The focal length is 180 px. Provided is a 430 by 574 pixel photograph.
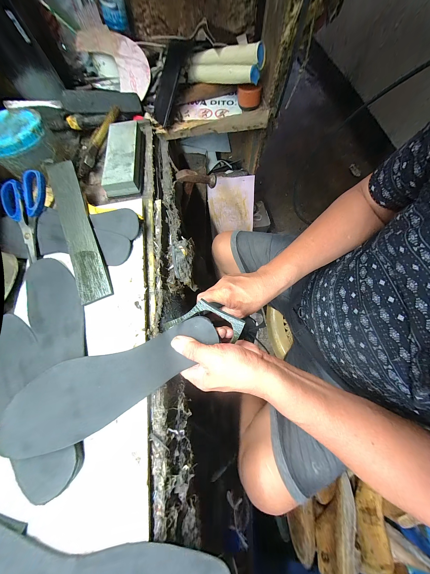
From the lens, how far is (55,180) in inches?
12.33

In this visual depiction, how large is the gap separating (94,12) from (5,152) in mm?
464

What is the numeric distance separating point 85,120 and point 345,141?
1593 mm

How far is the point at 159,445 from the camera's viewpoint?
8.43 inches

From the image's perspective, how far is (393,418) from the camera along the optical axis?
0.23 metres

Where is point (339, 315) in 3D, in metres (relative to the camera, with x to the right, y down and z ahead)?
(0.198, 0.045, 0.290)

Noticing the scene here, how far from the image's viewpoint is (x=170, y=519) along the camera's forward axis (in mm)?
200

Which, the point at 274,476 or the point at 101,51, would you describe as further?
the point at 101,51

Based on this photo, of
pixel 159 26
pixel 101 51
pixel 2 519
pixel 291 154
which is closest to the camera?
pixel 2 519

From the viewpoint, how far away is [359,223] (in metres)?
0.29

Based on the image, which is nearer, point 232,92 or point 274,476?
point 274,476

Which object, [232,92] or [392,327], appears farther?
[232,92]

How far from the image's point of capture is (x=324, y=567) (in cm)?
48.0

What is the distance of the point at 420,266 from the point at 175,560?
0.39 meters

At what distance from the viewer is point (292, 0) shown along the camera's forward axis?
314 millimetres

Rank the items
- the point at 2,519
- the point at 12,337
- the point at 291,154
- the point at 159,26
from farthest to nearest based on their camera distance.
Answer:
the point at 291,154
the point at 159,26
the point at 12,337
the point at 2,519

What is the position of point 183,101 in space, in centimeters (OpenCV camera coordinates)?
(-8.0, -47.5, 46.8)

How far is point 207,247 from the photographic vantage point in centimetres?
79.9

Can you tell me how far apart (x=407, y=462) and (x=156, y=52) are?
0.88 meters

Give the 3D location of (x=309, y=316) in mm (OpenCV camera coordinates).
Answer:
(203, 63, 391)

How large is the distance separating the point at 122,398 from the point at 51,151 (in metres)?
0.42

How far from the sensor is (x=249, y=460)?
37.2 centimetres

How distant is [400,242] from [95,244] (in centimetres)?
41.4
